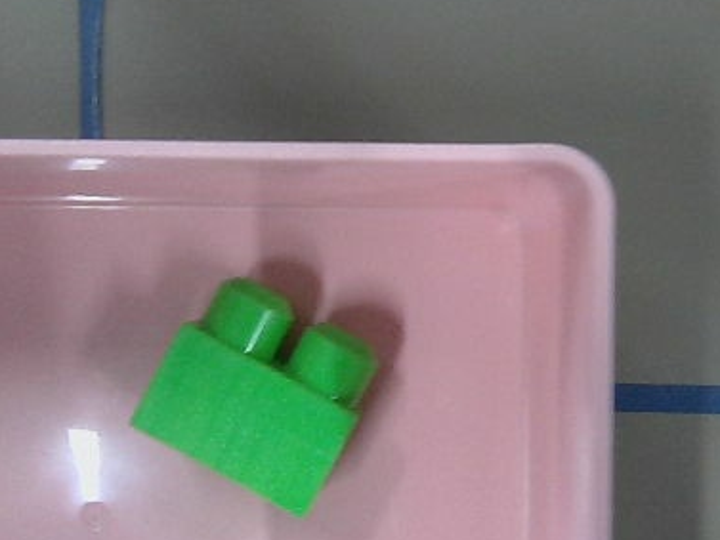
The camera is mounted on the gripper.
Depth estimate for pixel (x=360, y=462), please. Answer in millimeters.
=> Roughly 312 mm.
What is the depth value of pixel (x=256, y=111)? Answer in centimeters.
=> Roughly 31.3 cm.
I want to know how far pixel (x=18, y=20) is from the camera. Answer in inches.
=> Roughly 12.6 in.
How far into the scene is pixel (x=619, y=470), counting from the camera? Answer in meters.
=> Roughly 0.306 m.
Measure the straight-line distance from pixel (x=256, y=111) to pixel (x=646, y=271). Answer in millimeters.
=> Roughly 146 mm.
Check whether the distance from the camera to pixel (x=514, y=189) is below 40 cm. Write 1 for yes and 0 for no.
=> 1
